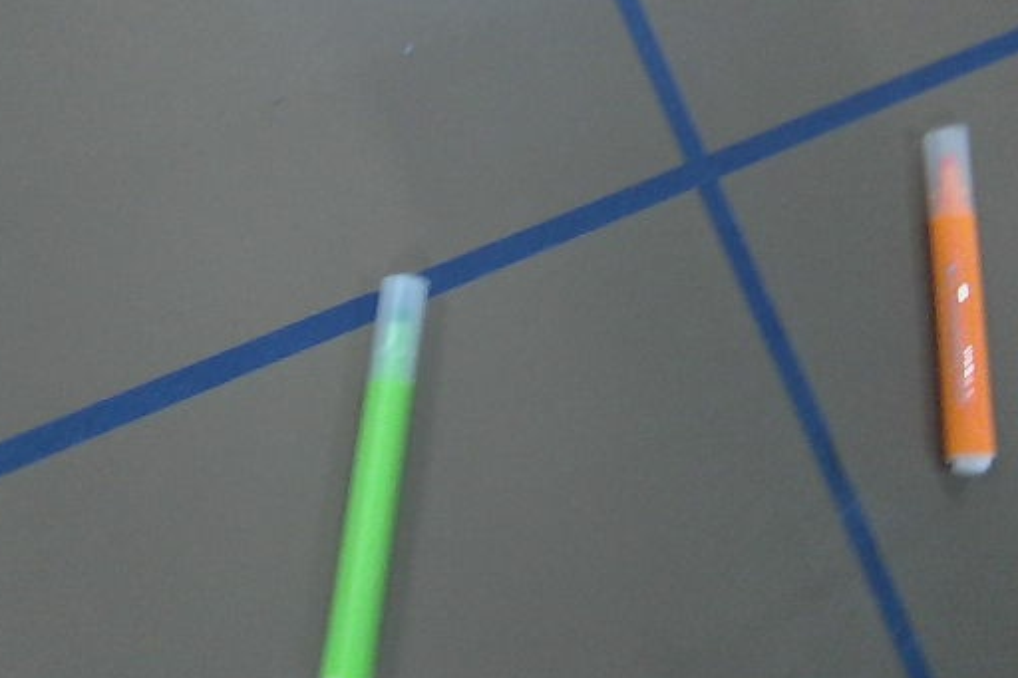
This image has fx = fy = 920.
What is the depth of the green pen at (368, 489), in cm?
30.7
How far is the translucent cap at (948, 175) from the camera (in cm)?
38.8
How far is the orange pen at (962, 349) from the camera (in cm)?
36.7
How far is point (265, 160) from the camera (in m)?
0.33
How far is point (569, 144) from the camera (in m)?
0.35
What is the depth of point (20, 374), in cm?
29.9
